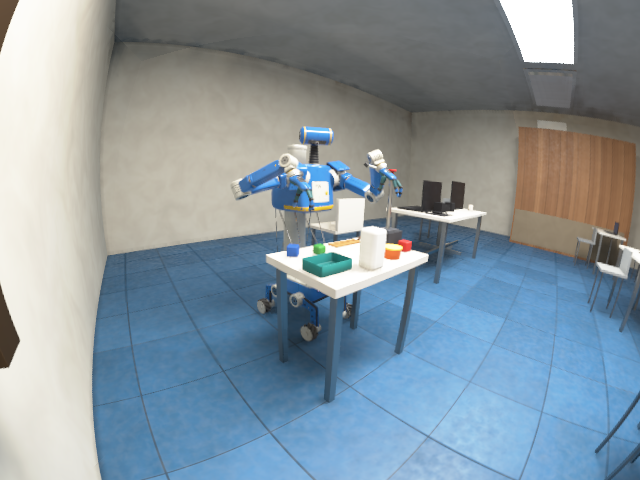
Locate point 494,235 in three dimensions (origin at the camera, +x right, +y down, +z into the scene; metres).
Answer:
(4.224, -0.109, 5.439)

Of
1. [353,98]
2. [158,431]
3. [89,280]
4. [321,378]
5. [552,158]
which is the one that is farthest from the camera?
[353,98]

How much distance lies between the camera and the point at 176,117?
3255 millimetres

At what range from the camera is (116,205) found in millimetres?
2964

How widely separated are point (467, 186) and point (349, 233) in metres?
3.830

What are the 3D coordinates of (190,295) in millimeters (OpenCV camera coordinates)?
(-1172, 502, 2162)

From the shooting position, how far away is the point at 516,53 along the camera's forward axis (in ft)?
7.820

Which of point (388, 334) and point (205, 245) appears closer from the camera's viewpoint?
point (388, 334)

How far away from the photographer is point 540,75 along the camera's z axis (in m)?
2.591

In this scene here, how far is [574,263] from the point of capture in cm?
330.6

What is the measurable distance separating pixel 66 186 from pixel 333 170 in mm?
1845

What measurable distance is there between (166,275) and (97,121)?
2.134 m

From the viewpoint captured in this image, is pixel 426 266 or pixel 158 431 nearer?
pixel 158 431

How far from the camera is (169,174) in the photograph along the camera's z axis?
11.197 feet

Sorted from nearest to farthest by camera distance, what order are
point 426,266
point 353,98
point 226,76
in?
point 426,266 → point 226,76 → point 353,98

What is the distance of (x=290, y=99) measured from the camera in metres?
4.446

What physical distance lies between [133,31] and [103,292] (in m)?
3.392

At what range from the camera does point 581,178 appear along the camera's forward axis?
335.2cm

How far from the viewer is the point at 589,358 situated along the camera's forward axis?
108.5cm

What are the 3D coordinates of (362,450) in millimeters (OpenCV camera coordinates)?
(177, 878, 849)

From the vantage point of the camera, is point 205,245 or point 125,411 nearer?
point 125,411

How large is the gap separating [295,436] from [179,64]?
458.5 cm

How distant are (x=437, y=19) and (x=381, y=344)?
11.845 feet
